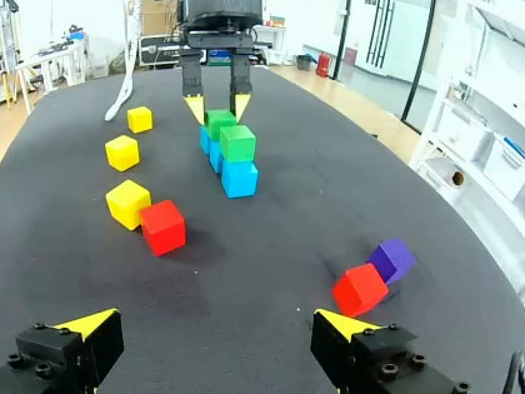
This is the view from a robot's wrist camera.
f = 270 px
If the arm must approach the yellow cube @ (128, 198) from the side without crossing over the purple cube @ (391, 258) in the image, should it come from the left or right?

left

Is the red cube @ (161, 220) most distant from the right or left edge of the photo?

right

A person stands across from the camera looking straight at it. To that person, is the green cube @ (236, 141) on the left or right side of the purple cube @ (391, 258)?

right

Pulling the yellow cube @ (128, 198) toward the side edge of the photo it's closest to: left or right?

left

